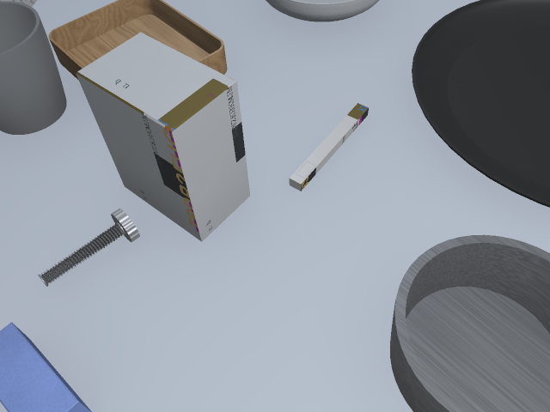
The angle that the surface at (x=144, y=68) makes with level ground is 0 degrees.
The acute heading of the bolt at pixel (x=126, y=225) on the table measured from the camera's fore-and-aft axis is 50 degrees.
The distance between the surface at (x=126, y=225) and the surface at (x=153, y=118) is 76 mm.
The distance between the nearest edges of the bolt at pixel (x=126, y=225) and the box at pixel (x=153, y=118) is 17 mm.
